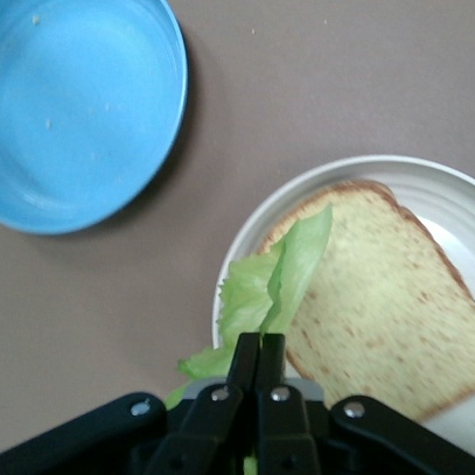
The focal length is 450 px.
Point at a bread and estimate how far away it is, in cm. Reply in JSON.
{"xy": [390, 328], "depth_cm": 26.4}
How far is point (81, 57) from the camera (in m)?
0.348
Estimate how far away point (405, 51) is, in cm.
30.0
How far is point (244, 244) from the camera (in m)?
0.287
